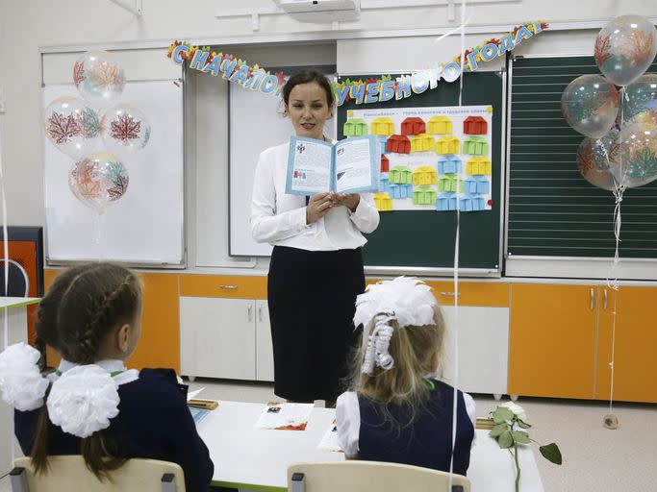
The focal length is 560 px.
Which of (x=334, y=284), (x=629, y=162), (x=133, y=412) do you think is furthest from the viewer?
(x=629, y=162)

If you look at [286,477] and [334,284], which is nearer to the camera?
[286,477]

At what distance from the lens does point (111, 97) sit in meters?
3.51

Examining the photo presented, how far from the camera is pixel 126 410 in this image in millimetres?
1081

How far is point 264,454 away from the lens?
1.33 meters

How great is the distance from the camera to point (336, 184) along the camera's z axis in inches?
76.8

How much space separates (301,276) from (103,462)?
1036 mm

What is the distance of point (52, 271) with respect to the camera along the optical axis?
4.12m

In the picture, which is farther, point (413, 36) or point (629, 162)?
point (413, 36)

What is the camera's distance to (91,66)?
342 cm

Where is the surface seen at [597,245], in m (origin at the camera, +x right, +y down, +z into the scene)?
(1.67, 0.00, 3.46)

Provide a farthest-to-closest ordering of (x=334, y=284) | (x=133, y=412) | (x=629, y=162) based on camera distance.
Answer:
(x=629, y=162) → (x=334, y=284) → (x=133, y=412)

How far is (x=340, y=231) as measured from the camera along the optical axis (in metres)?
1.99

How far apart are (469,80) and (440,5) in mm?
543

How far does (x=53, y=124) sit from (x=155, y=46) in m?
0.92

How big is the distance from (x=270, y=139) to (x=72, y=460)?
3.23 meters

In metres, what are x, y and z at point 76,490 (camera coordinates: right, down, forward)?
(-0.47, 0.46, 1.06)

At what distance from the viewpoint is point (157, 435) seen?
3.62 ft

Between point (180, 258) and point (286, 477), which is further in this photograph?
point (180, 258)

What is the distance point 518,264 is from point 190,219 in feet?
7.61

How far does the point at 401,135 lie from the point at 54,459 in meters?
2.95

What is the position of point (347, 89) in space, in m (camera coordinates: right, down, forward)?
(0.12, -1.00, 3.61)

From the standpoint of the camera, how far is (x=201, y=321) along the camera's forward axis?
3.89 meters
